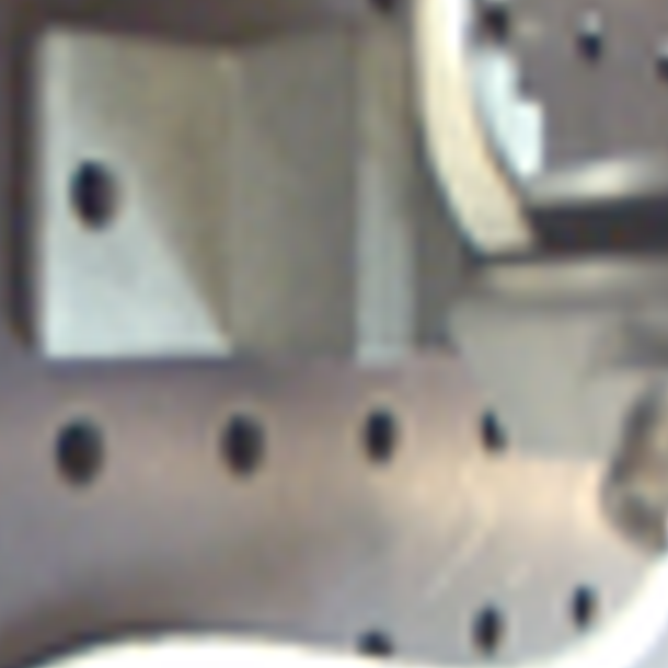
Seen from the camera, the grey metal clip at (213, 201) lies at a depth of 6 inches.
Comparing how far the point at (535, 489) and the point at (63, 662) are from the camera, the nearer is the point at (63, 662).
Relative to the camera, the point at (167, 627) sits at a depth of 6 inches.
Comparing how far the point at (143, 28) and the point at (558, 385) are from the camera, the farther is the point at (143, 28).
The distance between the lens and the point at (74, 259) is 6 inches.
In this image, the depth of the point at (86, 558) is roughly 6 inches.
